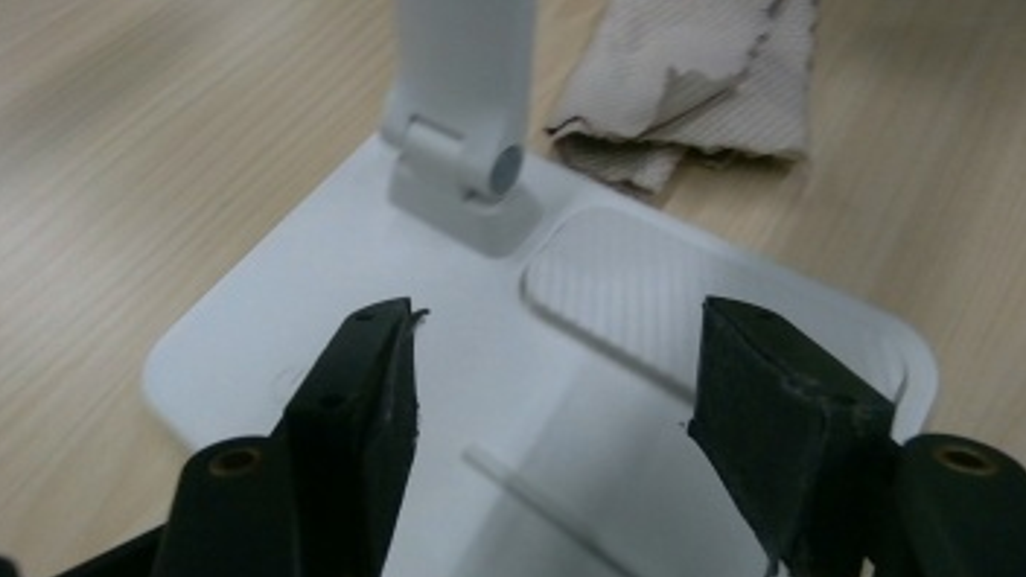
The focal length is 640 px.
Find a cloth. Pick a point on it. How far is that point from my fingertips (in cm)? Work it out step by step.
Where the fingertips would meet: pixel (559, 343), depth ≈ 11.4 cm
Cloth: pixel (689, 77), depth ≈ 20.8 cm
Forward = object depth - fingertip depth = 20.8 - 11.4 = 9.4 cm
Right of the fingertips ≈ 5.1 cm
Down from the fingertips ≈ -8.2 cm
Distance = √(forward² + right² + down²) = √(9.4² + 5.1² + (-8.2)²) = 13.5 cm
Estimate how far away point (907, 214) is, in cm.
18.6
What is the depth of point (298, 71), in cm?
26.0
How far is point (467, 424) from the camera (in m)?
0.150
